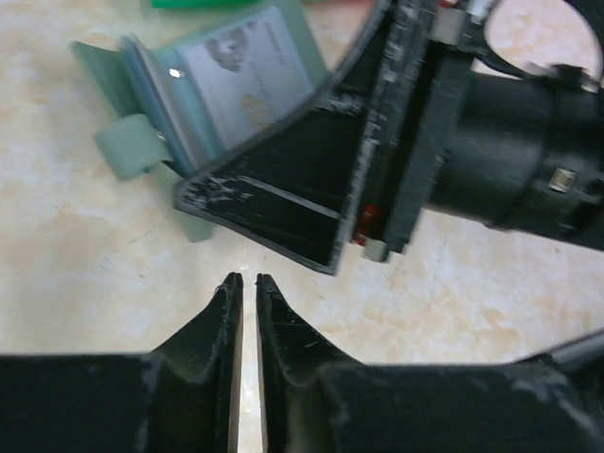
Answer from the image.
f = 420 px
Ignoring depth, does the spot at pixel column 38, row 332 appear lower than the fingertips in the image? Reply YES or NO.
YES

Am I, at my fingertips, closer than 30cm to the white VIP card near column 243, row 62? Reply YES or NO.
YES

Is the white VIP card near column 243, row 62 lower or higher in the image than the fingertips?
higher

